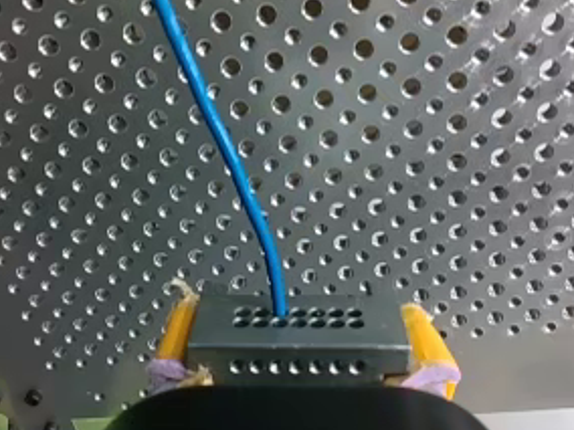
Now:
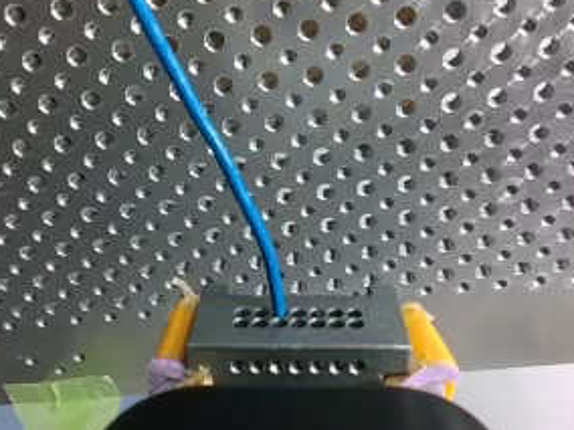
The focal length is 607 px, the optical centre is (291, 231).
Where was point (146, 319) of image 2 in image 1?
hidden
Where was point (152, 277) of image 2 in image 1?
hidden
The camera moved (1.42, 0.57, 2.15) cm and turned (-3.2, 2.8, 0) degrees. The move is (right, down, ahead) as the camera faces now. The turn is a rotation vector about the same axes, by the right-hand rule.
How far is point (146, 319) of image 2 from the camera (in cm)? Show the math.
Match in image 1: hidden, so can't triangulate
Depth by eye ~ 34.6 cm
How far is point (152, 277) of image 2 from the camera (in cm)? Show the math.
Match in image 1: hidden, so can't triangulate
Depth by eye ~ 32.8 cm
